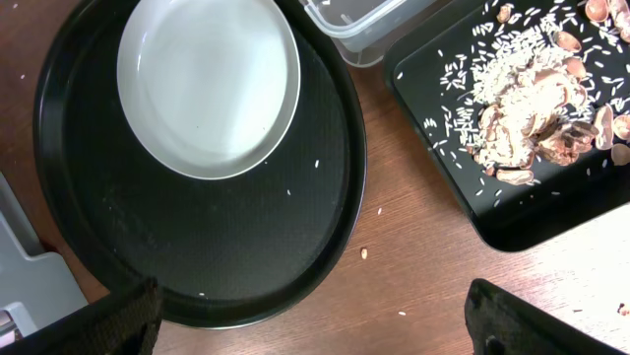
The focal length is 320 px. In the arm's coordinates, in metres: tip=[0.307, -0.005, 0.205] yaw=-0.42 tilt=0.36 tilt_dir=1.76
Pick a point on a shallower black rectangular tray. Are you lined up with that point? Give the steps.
Shallower black rectangular tray: pixel (519, 215)
Where the gripper would land: (360, 187)
Gap right in the picture ≈ 0.134 m
Gap up in the picture ≈ -0.020 m
Picture right, in the arm's axes = (cos(yaw), sin(yaw)) = (cos(-0.42), sin(-0.42)) = (0.913, -0.408)
Picture up, in the arm's axes = (-sin(yaw), cos(yaw)) = (0.408, 0.913)
Move = gap right × picture right + gap up × picture up = 0.134 × (0.913, -0.408) + (-0.020) × (0.408, 0.913) = (0.114, -0.073) m
Target = tip + move = (0.307, -0.005) + (0.114, -0.073) = (0.421, -0.078) m
Length of the move = √(0.114² + (-0.073)²) = 0.135 m
Lined up (within 0.02 m)? 0.135 ≥ 0.02, so no
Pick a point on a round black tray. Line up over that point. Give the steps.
Round black tray: pixel (237, 240)
Where the gripper would land: (360, 187)
Gap right in the picture ≈ -0.126 m
Gap up in the picture ≈ -0.064 m
Picture right, in the arm's axes = (cos(yaw), sin(yaw)) = (cos(-0.42), sin(-0.42)) = (0.913, -0.408)
Picture up, in the arm's axes = (-sin(yaw), cos(yaw)) = (0.408, 0.913)
Move = gap right × picture right + gap up × picture up = -0.126 × (0.913, -0.408) + (-0.064) × (0.408, 0.913) = (-0.141, -0.007) m
Target = tip + move = (0.307, -0.005) + (-0.141, -0.007) = (0.166, -0.012) m
Length of the move = √((-0.141)² + (-0.007)²) = 0.141 m
Already lined up (within 0.02 m)? 0.141 ≥ 0.02, so no
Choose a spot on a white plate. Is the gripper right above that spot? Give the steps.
White plate: pixel (209, 59)
Where the gripper would land: (360, 187)
Gap right in the picture ≈ -0.148 m
Gap up in the picture ≈ 0.117 m
Picture right, in the arm's axes = (cos(yaw), sin(yaw)) = (cos(-0.42), sin(-0.42)) = (0.913, -0.408)
Picture up, in the arm's axes = (-sin(yaw), cos(yaw)) = (0.408, 0.913)
Move = gap right × picture right + gap up × picture up = -0.148 × (0.913, -0.408) + 0.117 × (0.408, 0.913) = (-0.087, 0.167) m
Target = tip + move = (0.307, -0.005) + (-0.087, 0.167) = (0.220, 0.162) m
Length of the move = √((-0.087)² + 0.167²) = 0.188 m
Lined up (within 0.02 m)? 0.188 ≥ 0.02, so no
